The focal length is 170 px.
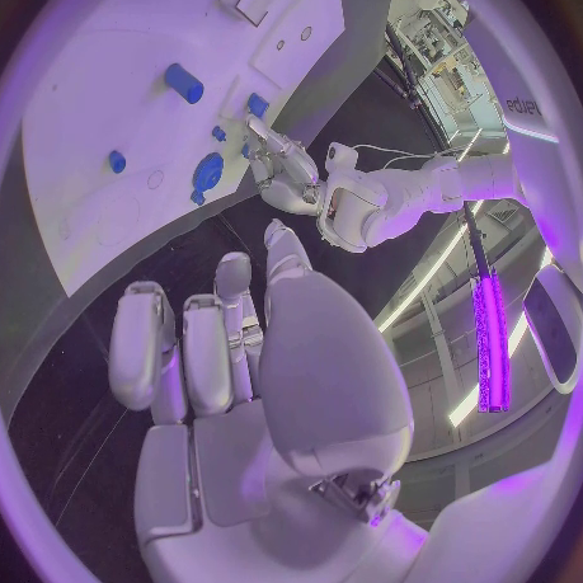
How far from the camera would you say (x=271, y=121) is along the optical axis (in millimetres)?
281

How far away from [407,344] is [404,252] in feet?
5.830

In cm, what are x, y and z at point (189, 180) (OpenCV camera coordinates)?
(-15.8, -14.1, 21.9)

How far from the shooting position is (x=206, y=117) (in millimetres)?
155

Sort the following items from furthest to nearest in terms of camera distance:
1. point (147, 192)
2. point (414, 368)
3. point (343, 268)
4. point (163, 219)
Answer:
point (414, 368)
point (343, 268)
point (163, 219)
point (147, 192)

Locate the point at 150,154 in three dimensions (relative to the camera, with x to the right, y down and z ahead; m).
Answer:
(-0.140, -0.113, 0.115)

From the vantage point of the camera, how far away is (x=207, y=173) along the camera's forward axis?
0.225 metres

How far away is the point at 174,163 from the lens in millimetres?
165

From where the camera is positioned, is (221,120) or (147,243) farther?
(147,243)

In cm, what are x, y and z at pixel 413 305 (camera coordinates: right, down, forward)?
(188.7, 16.3, 226.7)

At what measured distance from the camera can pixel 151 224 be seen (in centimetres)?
19.8

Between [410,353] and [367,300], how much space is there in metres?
1.784

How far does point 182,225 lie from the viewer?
0.957 feet

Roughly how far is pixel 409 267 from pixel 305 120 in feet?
3.862

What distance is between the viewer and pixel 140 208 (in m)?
0.157

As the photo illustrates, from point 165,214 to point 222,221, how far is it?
0.602m

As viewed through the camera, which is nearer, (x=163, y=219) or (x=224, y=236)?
(x=163, y=219)

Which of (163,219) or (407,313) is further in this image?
(407,313)

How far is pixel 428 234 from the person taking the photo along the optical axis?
108.8 centimetres

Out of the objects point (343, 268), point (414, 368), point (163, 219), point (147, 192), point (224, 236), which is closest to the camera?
point (147, 192)

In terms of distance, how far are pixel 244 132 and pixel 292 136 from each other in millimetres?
256

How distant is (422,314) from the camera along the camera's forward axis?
7.332 feet

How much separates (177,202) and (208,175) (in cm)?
6.3
